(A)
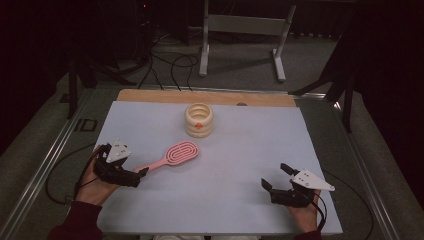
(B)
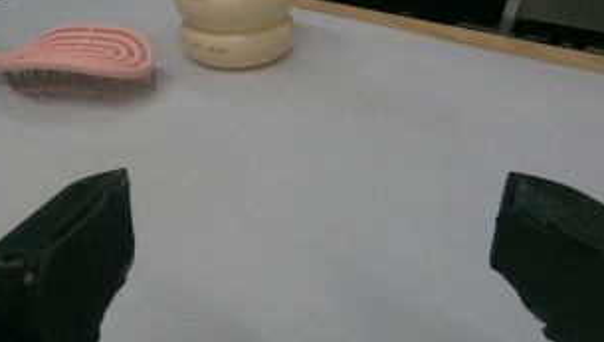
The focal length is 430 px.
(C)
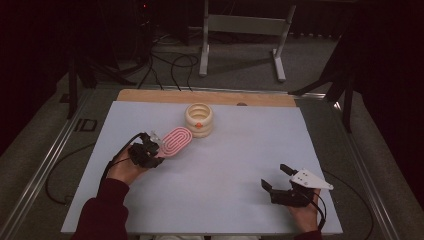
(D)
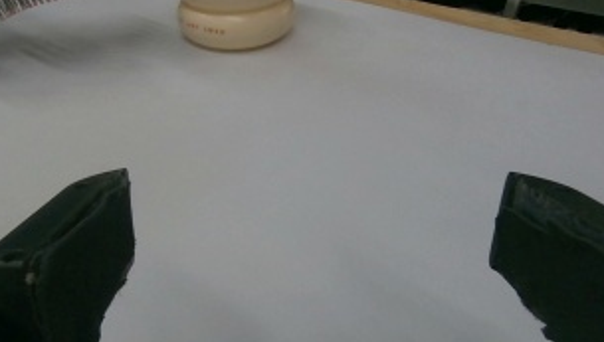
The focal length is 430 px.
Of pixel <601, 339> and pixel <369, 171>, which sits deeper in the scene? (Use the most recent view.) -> pixel <369, 171>
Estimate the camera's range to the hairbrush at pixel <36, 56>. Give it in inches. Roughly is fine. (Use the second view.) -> 12 inches
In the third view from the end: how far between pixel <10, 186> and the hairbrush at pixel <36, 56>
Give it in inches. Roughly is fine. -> 5 inches
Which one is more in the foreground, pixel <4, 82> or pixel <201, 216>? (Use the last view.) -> pixel <201, 216>
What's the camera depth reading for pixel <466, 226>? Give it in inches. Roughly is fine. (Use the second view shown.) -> 9 inches
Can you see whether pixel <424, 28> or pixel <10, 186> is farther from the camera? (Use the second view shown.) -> pixel <424, 28>
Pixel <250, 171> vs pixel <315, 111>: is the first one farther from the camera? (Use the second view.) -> no
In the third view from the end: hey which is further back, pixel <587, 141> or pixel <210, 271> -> pixel <587, 141>
